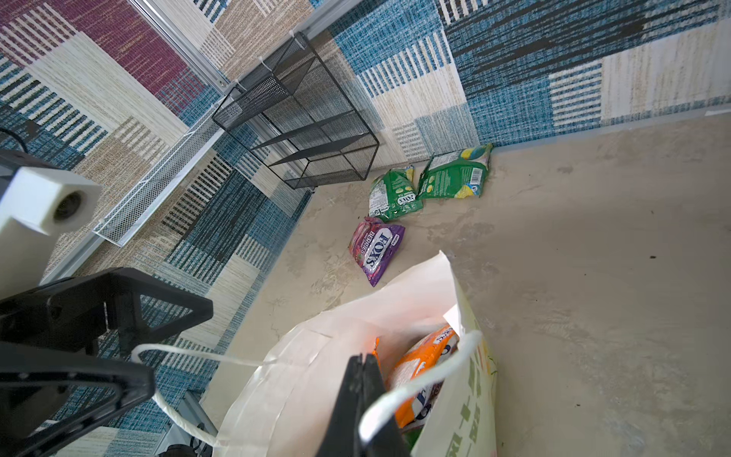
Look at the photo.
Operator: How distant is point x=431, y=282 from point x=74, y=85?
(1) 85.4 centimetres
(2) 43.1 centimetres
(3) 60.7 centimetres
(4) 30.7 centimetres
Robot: (1) 85.4 centimetres
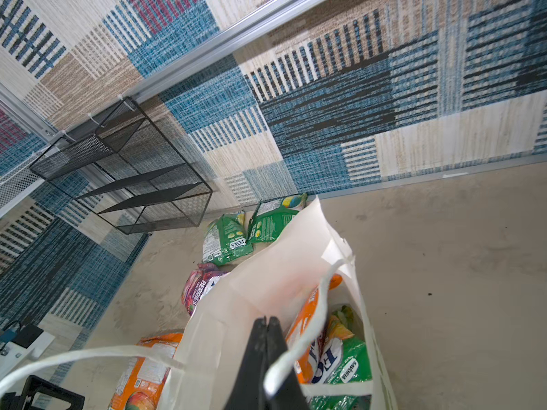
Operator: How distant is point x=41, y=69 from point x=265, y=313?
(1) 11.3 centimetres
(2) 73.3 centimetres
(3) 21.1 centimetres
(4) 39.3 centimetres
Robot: (2) 73.3 centimetres
